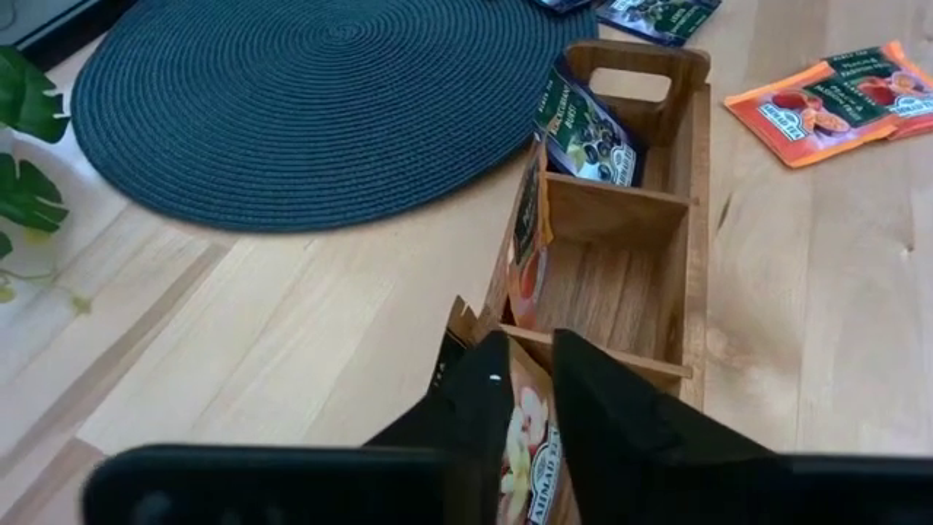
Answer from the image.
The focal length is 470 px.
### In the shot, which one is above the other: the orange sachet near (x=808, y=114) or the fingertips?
The orange sachet near (x=808, y=114) appears above the fingertips in the shot.

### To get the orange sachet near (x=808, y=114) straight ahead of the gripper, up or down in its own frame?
It's up.

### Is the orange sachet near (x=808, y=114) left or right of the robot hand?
Right, that's it.

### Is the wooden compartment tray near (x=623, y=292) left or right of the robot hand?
Right, that's it.

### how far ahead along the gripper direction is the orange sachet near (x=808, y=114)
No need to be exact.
The orange sachet near (x=808, y=114): 0.20 meters.

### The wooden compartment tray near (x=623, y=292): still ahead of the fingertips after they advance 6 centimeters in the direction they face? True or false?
true

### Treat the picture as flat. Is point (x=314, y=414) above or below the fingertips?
Point (x=314, y=414) appears below the fingertips in the picture.

